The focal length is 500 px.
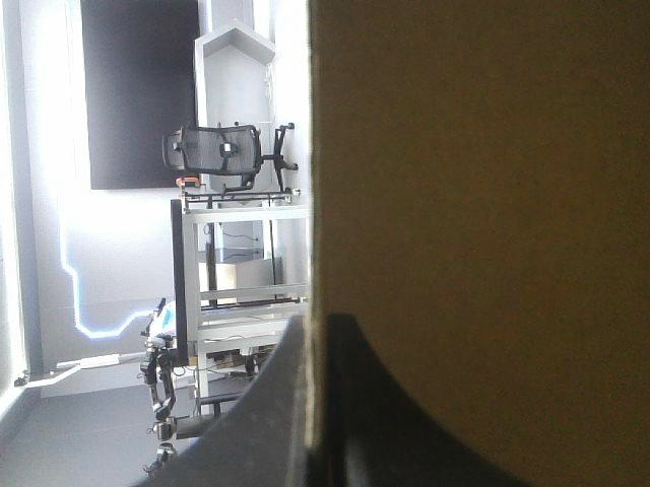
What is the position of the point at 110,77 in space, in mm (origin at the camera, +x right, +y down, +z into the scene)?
(-1466, -982, 3524)

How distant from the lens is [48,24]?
3.471 meters

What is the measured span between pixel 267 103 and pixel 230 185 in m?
0.704

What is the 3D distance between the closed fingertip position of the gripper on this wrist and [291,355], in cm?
2.7

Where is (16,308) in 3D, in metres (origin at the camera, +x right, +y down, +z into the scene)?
(-2.031, 0.606, 3.390)

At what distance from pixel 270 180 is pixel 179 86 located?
3.097ft

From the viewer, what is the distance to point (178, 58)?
11.901ft

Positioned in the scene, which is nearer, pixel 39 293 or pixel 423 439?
pixel 423 439

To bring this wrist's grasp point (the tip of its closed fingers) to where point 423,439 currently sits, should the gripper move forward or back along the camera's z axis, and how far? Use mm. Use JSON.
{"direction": "back", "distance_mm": 51}

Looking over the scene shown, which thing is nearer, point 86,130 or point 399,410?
point 399,410

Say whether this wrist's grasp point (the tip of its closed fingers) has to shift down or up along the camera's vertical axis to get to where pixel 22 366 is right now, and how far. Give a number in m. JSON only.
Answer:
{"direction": "down", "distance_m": 0.971}

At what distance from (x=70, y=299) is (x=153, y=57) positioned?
183.8cm

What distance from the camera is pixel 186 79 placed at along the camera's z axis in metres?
3.649

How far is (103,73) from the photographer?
3.512 metres

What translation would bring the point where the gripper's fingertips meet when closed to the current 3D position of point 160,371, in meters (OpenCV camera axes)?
(-0.646, 0.589, 1.917)

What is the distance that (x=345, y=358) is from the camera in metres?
0.093

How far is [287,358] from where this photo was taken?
3.67 inches

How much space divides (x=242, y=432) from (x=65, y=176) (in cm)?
395.5

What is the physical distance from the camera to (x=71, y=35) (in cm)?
348.8

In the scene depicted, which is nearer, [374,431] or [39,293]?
[374,431]

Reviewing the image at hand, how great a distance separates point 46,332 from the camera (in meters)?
3.627

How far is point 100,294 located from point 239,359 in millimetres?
1626

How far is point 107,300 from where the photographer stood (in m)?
3.698

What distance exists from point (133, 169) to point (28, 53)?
3.383ft

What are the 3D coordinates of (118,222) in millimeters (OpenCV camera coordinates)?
(-1473, 31, 3671)
